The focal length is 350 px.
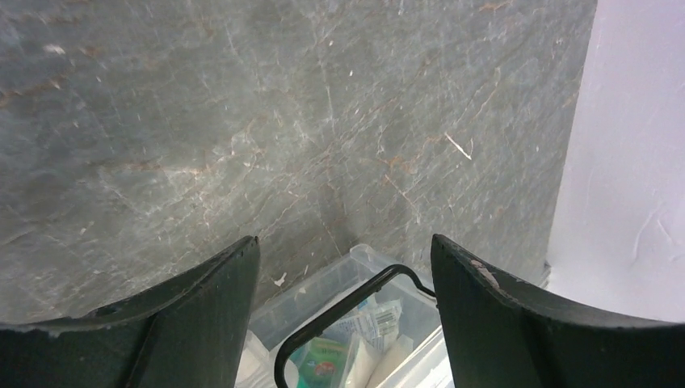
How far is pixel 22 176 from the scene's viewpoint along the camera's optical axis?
14.2cm

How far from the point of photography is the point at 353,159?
0.268 meters

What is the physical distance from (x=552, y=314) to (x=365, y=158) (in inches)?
8.63

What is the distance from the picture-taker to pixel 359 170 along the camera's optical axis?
0.276m

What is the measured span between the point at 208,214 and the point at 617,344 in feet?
0.637

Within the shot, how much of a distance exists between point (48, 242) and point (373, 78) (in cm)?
21.4

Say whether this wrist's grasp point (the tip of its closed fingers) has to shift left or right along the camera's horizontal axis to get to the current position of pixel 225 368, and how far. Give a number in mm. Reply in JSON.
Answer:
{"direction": "left", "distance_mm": 35}

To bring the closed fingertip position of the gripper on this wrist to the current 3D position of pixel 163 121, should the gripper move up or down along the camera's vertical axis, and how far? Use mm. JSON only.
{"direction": "up", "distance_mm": 55}

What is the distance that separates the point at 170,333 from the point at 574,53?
63.6 cm

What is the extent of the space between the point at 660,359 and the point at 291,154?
20.5 cm

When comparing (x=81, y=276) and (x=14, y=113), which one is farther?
(x=81, y=276)

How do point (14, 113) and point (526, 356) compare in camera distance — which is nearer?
point (526, 356)

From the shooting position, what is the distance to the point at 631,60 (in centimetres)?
54.1

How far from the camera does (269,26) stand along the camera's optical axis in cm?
19.5

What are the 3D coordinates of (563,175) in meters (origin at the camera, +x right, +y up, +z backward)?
(0.419, 0.038, -0.674)

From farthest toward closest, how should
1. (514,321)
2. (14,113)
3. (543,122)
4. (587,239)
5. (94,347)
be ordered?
(587,239) > (543,122) > (14,113) > (514,321) > (94,347)

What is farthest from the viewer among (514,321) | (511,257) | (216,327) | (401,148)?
(511,257)

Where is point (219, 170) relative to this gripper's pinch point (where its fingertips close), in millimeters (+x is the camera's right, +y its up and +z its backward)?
(-71, 33, -49)

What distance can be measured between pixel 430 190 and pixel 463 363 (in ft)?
0.855

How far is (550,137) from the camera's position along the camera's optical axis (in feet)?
1.804

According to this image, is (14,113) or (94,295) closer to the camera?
(14,113)

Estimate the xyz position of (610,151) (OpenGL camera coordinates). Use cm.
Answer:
(46.0, 7.6, -60.6)

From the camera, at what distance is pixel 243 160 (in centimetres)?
20.7

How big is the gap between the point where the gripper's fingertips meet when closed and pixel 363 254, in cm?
15.3

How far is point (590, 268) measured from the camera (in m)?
0.709

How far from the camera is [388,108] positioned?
27.9 cm

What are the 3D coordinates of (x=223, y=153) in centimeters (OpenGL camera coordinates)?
(-7.1, 2.3, -19.8)
